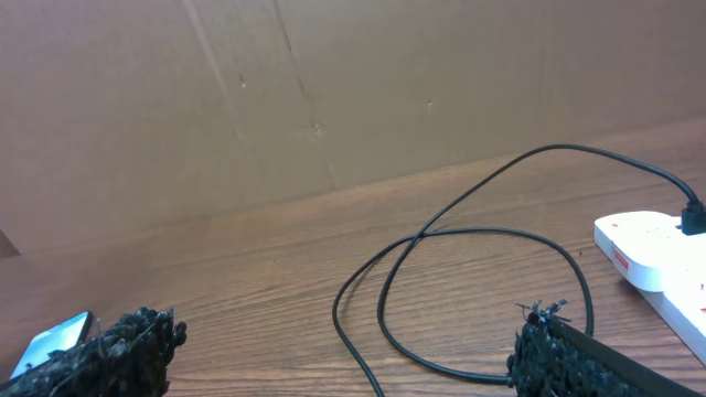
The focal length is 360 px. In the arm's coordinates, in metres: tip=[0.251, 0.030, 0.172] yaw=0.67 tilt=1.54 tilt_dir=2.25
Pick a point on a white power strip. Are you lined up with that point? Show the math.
White power strip: at (658, 255)
Going straight down, the gripper lands: below the picture
Gap right in the picture: about 0.196 m
Gap up in the picture: about 0.147 m
Picture right, in the arm's axes = (cos(yaw), sin(yaw)) = (cos(0.67), sin(0.67)) = (0.784, 0.621)
Picture up, in the arm's axes = (-sin(yaw), cos(yaw)) = (-0.621, 0.784)
Move = gap right * picture right + gap up * picture up = 0.196 * (0.784, 0.621) + 0.147 * (-0.621, 0.784) = (0.062, 0.237) m
New position = tip + move = (0.251, 0.030) + (0.062, 0.237) = (0.313, 0.267) m
Length of the move = sqrt(0.062^2 + 0.237^2) = 0.245 m
Lined up (within 0.02 m)? 0.245 >= 0.02, so no
